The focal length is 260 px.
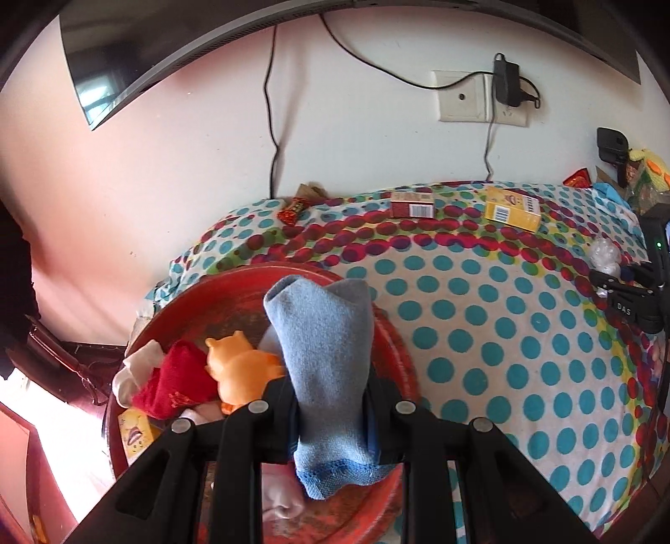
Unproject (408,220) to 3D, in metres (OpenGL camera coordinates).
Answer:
(0.110, 0.098, -0.343)

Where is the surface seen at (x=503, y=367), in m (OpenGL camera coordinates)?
(0.154, -0.069, -0.183)

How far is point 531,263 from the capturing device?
24.5 centimetres

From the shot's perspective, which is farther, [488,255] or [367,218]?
[367,218]

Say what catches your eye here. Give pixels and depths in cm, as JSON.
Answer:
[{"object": "red tray", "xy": [402, 352], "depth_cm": 18.1}, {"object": "blue sock", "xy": [331, 368], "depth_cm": 8.8}]

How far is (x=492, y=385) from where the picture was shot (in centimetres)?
17.7

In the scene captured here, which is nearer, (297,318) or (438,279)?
(297,318)

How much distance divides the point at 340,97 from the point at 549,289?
0.373 m

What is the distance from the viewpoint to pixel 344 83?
278 mm

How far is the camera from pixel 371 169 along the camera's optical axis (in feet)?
1.264

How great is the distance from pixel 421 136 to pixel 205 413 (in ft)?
1.479

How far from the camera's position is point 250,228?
0.369 metres

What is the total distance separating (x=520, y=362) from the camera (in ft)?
0.591

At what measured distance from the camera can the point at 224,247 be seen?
1.164ft

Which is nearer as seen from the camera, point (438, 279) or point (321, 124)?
point (438, 279)

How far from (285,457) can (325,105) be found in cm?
40.2

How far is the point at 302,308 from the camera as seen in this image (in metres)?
0.096
